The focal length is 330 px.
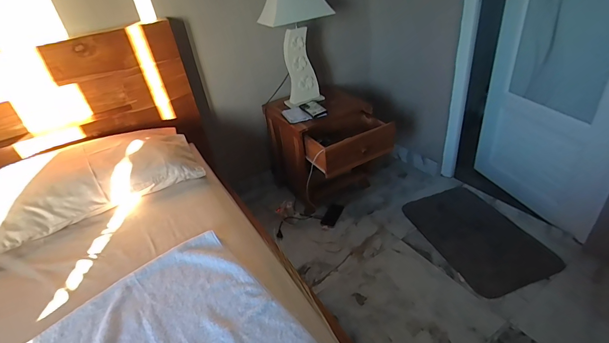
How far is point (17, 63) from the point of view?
3.982 feet

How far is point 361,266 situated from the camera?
146.6cm

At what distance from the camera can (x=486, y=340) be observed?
3.619 feet

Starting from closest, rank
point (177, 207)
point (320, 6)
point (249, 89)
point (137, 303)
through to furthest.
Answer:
point (137, 303), point (177, 207), point (320, 6), point (249, 89)

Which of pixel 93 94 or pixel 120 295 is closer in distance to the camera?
pixel 120 295

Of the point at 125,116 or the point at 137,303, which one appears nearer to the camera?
the point at 137,303

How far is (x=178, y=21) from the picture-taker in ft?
4.788

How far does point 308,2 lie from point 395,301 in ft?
4.364

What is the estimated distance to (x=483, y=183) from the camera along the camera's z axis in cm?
186.6

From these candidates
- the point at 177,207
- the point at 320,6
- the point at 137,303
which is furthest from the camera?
the point at 320,6

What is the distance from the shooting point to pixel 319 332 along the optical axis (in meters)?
0.734

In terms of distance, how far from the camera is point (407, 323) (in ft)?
3.964

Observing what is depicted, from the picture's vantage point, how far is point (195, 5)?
1.471 m

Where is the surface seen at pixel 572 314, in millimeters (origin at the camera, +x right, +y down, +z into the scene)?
(892, 475, 1101)

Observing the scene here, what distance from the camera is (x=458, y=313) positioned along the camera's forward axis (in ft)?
3.930

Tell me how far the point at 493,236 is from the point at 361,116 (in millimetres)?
800

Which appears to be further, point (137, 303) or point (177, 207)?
point (177, 207)

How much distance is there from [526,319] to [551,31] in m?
1.432

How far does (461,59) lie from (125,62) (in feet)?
5.109

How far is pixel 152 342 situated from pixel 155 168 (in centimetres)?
61.6

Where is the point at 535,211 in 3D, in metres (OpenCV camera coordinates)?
(1.132, 0.194, 1.622)

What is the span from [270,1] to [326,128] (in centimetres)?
63.4

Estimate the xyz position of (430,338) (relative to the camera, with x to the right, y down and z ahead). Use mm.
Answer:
(437, 582, 1153)
